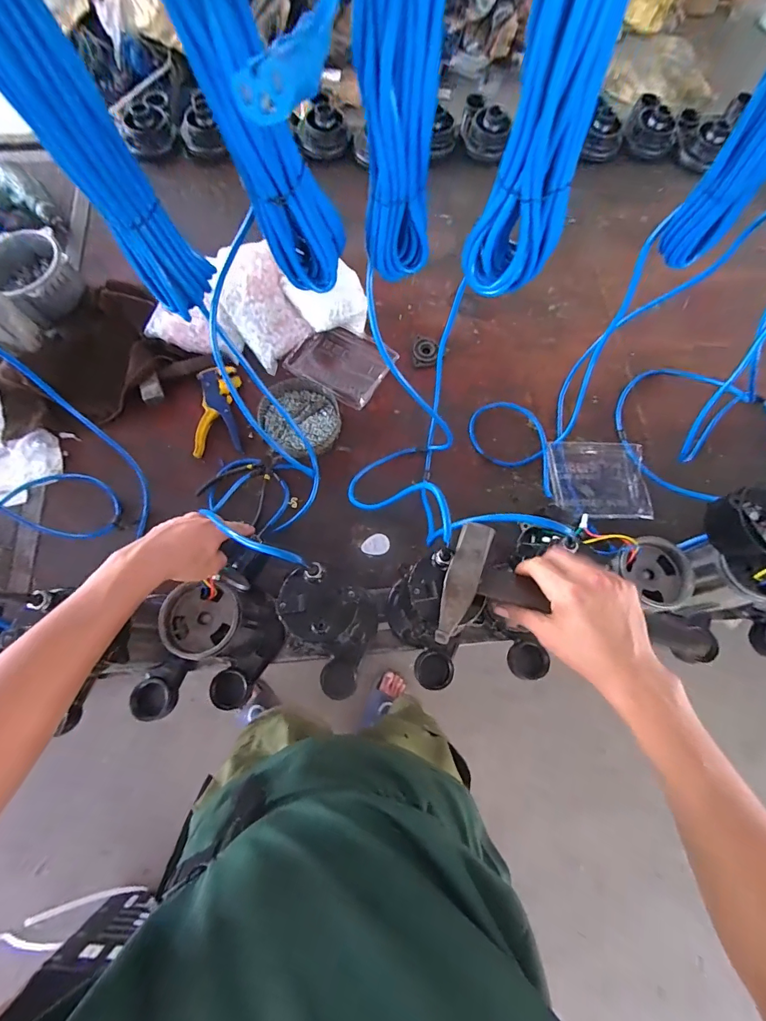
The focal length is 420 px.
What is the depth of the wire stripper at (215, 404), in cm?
73.9
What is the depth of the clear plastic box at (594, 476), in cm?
73.7
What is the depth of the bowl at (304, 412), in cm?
74.6
